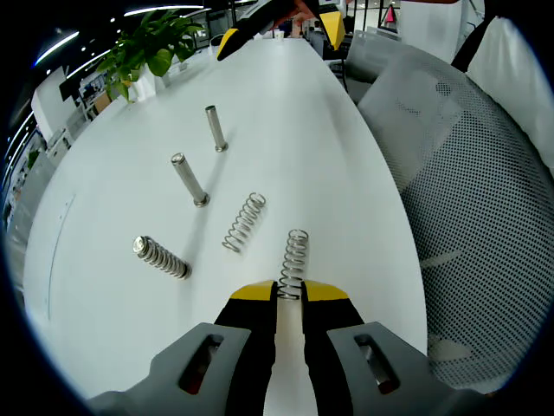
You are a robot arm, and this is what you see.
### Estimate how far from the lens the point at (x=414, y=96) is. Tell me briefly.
It's about 6.9 inches away.

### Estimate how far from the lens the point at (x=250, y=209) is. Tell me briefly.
It's about 6.5 inches away.

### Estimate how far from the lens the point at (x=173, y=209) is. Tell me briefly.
It's about 6.5 inches away.

